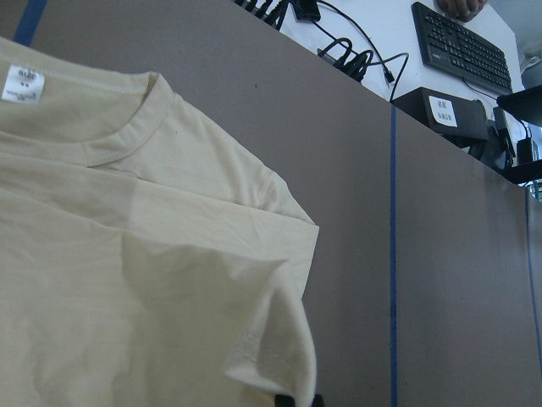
the surface at (94, 124) vs the surface at (524, 309) closest	The surface at (94, 124)
the surface at (510, 312) camera distance	61.6 cm
camera-nearest of the surface at (128, 381) and the surface at (212, 178)	The surface at (128, 381)
sensor-to-surface at (343, 140) distance	44.7 cm
Euclidean the surface at (524, 309)–the surface at (510, 312)	5.7 cm
the surface at (457, 52) depth estimate	91.1 cm
Distance (the surface at (343, 140), the surface at (128, 381))	32.1 cm
